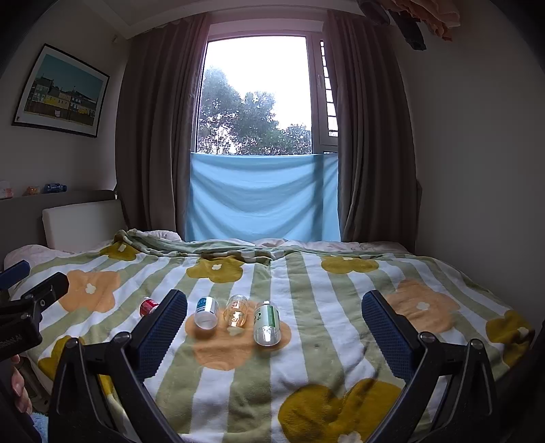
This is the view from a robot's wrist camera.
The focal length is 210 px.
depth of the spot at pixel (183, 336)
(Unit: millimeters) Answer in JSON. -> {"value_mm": 445}
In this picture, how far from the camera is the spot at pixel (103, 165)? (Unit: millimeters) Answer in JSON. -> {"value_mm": 1069}
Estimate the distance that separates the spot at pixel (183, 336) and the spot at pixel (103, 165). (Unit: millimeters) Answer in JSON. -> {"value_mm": 1385}
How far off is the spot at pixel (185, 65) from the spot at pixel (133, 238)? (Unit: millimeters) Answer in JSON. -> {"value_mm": 1231}
